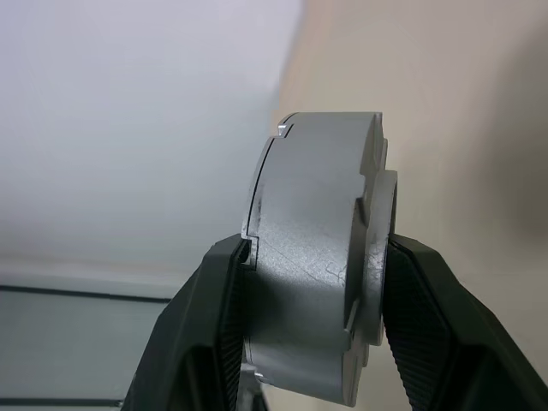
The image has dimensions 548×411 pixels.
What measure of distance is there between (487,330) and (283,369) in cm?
4.5

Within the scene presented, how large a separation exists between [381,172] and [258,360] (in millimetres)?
61

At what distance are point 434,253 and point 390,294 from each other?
1.5cm

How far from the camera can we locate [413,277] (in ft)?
0.234

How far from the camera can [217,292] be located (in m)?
0.067

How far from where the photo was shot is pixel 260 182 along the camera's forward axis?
87 millimetres

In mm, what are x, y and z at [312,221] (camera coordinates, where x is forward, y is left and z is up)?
(78, -10, -4)

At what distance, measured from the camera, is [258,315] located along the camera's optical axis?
8.1 centimetres

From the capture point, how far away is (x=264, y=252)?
81 mm

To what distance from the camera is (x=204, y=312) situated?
64mm

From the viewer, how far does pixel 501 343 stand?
61mm

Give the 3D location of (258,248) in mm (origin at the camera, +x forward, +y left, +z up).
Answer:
(82, 3, -10)

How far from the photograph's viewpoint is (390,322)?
8.2 centimetres

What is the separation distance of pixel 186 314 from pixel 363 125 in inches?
2.49

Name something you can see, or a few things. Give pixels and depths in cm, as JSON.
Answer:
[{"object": "motor housing", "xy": [308, 258], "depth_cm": 7.6}]
